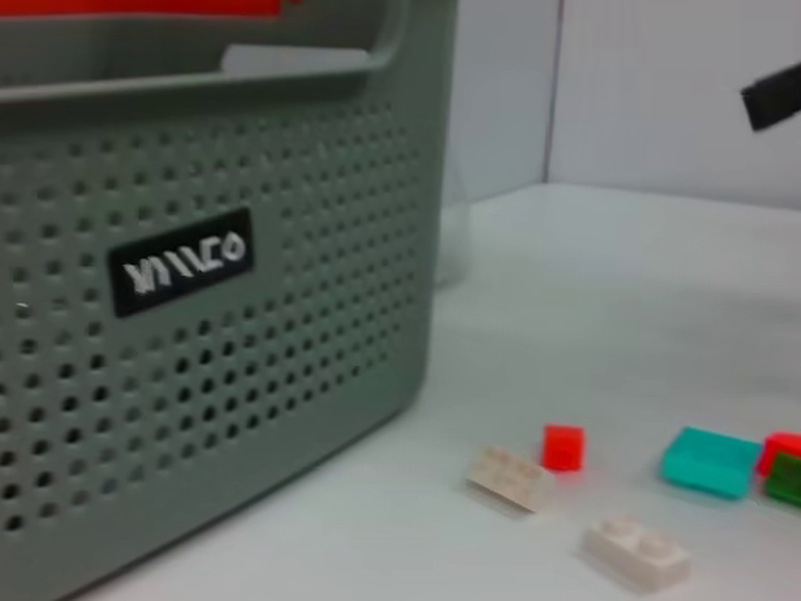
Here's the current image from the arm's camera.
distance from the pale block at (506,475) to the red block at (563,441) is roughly 0.035 metres
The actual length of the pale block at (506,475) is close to 0.030 metres.
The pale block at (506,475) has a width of 0.016 metres.
